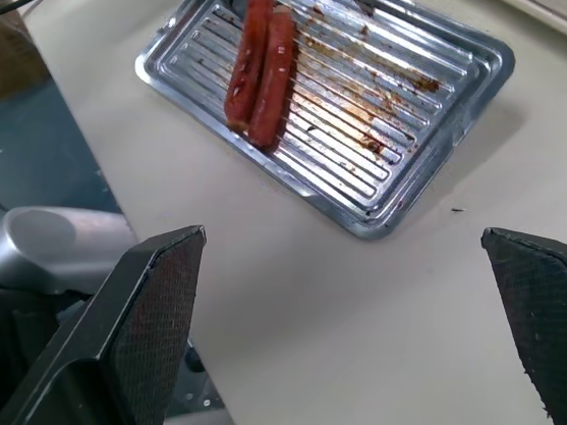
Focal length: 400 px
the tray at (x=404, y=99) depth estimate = 26.0 cm
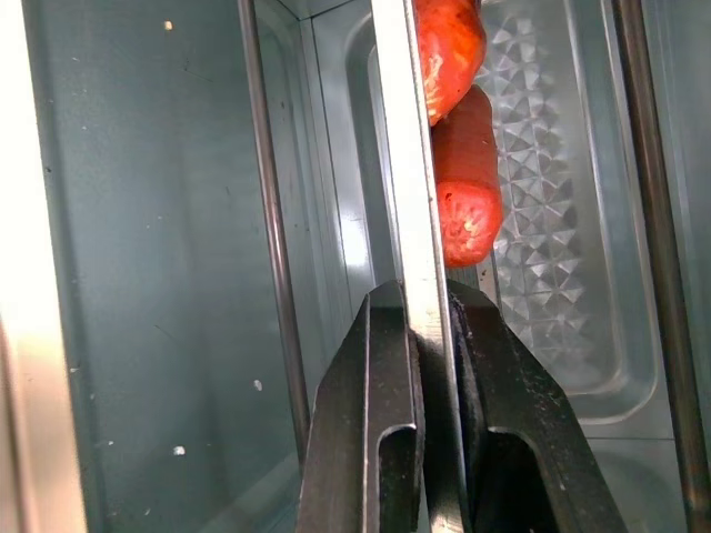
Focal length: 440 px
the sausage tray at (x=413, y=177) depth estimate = 7.5 cm
